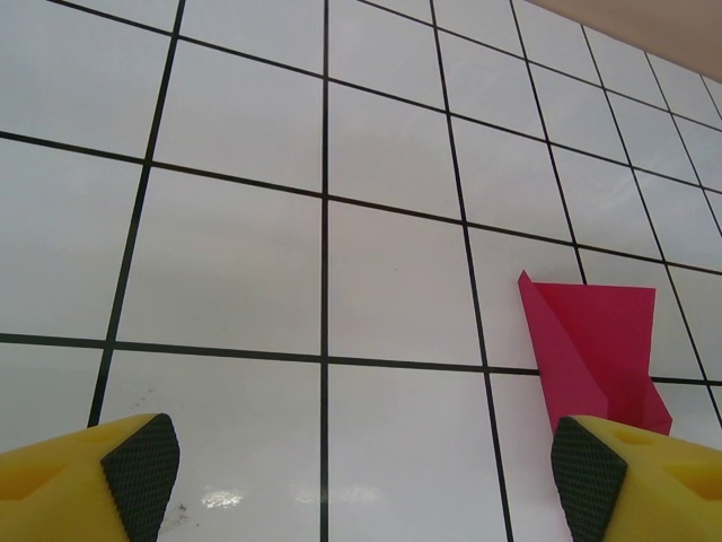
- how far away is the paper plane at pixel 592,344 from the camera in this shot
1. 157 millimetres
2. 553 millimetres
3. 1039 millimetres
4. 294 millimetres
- 4
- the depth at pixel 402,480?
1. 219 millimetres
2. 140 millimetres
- 1
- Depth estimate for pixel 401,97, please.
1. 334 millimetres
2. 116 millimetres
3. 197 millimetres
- 1
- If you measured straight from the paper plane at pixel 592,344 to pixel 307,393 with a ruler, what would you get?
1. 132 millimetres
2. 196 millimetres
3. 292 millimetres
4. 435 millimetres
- 2
